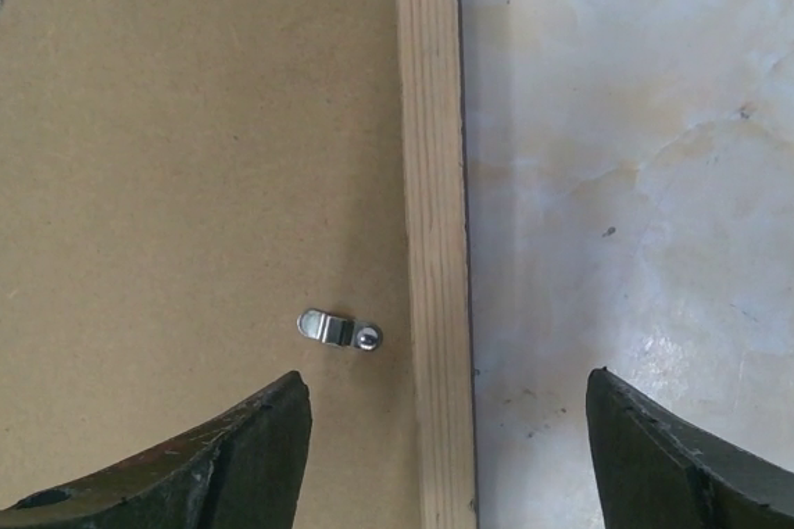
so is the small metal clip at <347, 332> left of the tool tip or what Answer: Yep
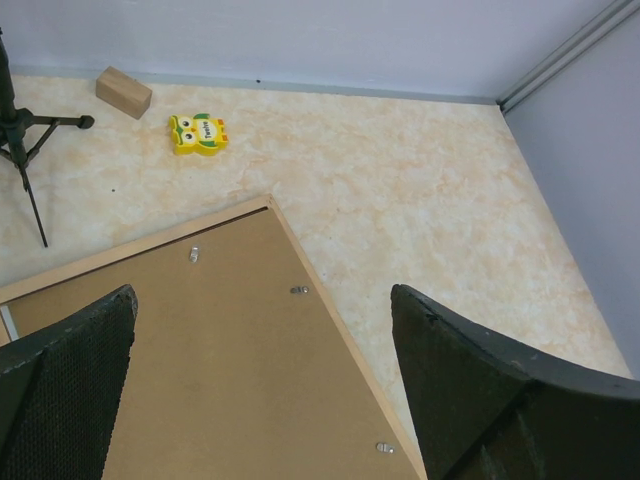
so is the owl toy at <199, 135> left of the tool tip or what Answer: Yep
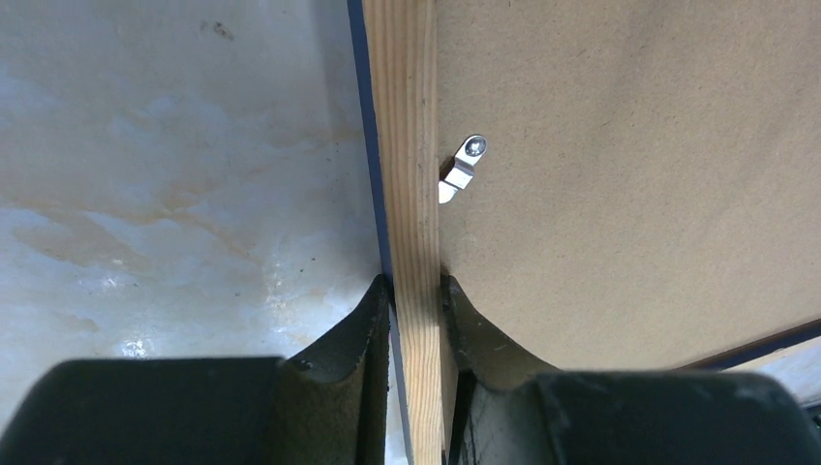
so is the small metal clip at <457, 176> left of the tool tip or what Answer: Nope
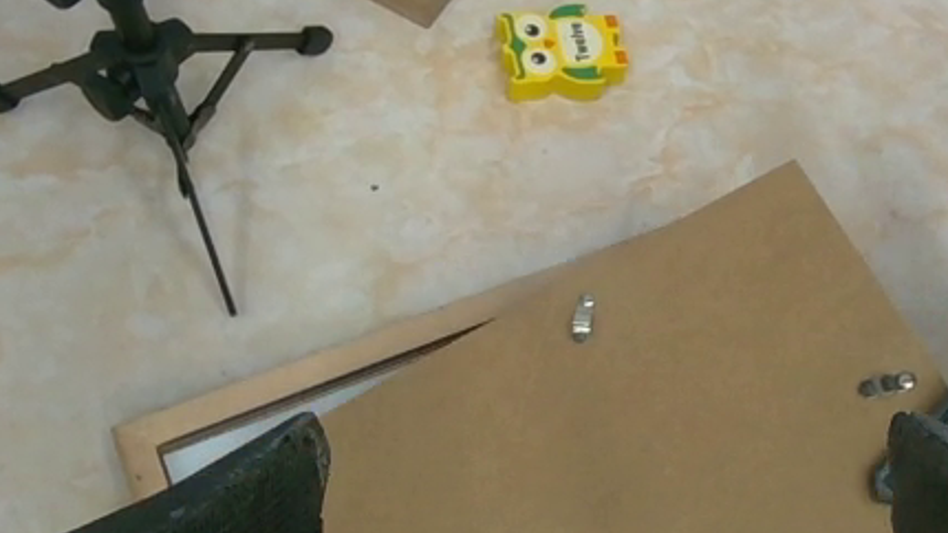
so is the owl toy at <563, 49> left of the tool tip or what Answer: Yep
